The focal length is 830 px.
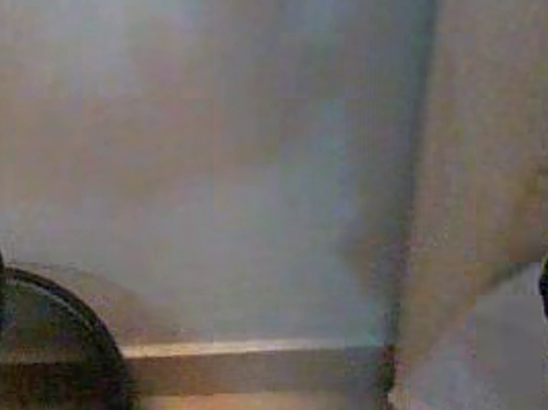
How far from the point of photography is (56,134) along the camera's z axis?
48.7cm

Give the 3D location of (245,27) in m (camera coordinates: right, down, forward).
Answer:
(-0.015, -0.091, 0.427)

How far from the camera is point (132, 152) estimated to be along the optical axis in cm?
50.5

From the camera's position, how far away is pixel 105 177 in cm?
52.4

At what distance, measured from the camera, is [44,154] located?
1.645 ft

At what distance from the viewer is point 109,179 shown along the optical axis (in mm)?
525

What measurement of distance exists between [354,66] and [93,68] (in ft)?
0.465

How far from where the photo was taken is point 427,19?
43.6cm

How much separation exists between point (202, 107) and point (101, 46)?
0.071 meters

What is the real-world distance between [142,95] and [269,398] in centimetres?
40.7

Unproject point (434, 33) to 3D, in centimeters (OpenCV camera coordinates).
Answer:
(8.4, -9.1, 44.6)

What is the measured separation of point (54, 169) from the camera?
513mm

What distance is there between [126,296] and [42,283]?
0.085 m

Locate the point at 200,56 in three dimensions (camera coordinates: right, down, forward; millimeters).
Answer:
(-40, -80, 442)

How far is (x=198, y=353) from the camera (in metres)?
0.757

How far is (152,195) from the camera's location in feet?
1.778

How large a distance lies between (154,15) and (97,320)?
285 mm
